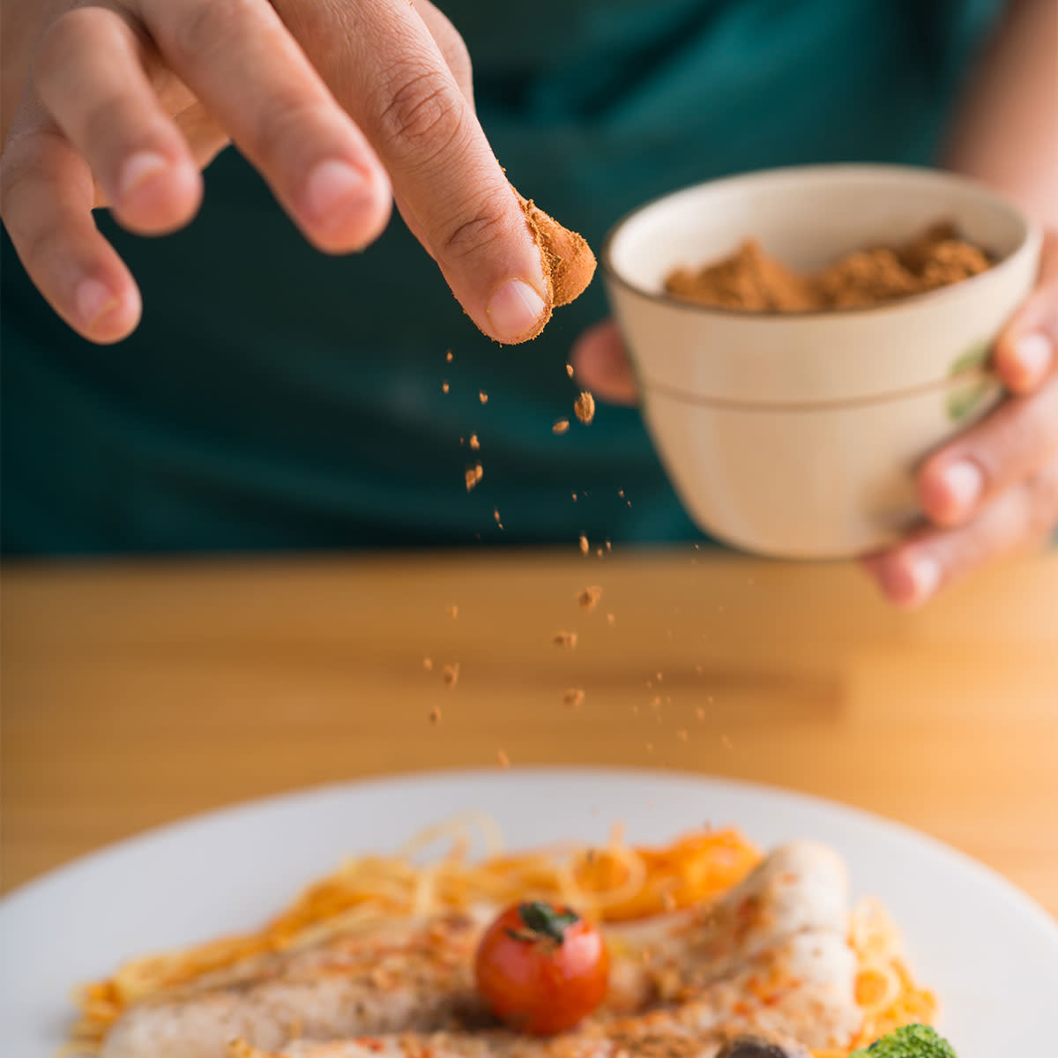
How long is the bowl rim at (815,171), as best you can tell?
Approximately 9.2 cm
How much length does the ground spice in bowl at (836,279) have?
Approximately 6.8 cm
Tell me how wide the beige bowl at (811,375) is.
Approximately 8.9 cm
